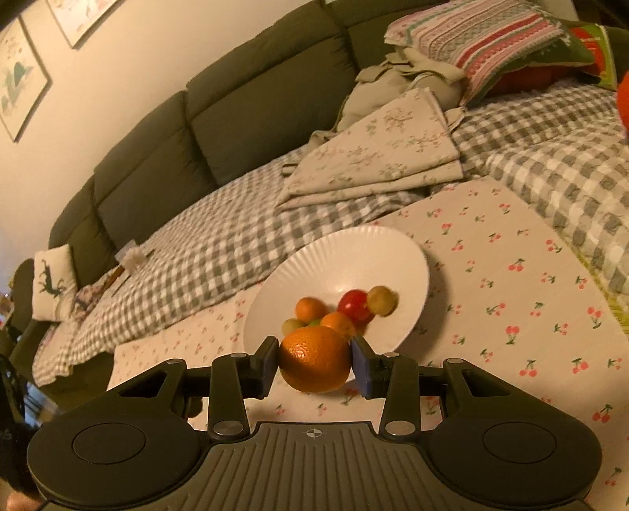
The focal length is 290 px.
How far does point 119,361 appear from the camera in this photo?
52.7 cm

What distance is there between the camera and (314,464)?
4.7 centimetres

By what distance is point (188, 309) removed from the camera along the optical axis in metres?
0.494

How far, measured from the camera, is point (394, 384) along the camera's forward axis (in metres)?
0.077

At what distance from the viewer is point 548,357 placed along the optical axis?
0.544 feet

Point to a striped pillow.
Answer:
(476,35)

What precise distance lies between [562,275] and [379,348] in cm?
17.9

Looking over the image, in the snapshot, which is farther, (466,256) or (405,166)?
(405,166)

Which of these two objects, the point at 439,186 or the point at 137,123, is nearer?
the point at 439,186

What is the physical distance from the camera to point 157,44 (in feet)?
2.639

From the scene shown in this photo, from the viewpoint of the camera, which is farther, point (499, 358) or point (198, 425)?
point (198, 425)

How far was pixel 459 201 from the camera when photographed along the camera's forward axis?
0.329 m

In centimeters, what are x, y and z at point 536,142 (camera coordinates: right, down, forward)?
(34.0, -20.0, 32.4)

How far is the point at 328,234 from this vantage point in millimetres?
417

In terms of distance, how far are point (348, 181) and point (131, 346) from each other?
1.813 ft

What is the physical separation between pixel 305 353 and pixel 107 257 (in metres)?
1.334

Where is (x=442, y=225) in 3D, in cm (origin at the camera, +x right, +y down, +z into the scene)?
(15.4, -5.7, 32.9)

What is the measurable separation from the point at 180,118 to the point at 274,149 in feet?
1.343
